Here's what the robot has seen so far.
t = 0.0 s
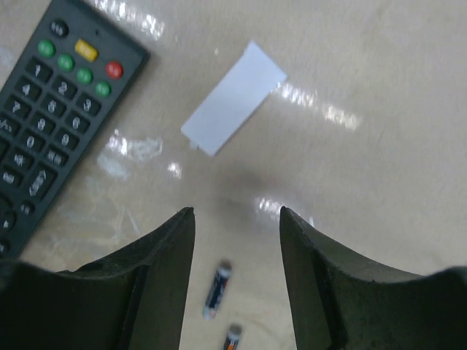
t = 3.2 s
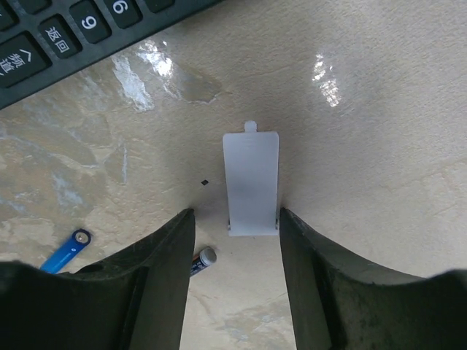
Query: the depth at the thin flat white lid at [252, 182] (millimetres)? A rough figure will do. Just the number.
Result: 138
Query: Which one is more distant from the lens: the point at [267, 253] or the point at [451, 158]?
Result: point at [267, 253]
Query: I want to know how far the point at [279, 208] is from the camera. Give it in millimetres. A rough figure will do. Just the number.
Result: 148
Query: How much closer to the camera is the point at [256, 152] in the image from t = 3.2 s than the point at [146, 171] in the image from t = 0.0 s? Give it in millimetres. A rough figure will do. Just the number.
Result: 42
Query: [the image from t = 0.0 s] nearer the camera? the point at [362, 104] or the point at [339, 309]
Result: point at [339, 309]
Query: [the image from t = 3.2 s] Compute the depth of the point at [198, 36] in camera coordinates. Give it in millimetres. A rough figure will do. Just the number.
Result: 101
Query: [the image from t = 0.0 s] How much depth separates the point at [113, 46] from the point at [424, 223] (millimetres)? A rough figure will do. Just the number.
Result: 55
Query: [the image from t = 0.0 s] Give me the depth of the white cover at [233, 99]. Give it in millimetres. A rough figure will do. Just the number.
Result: 157
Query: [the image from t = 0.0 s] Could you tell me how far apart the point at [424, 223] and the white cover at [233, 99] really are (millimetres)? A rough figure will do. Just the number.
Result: 149
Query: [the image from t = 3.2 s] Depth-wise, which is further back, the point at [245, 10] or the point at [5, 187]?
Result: point at [5, 187]
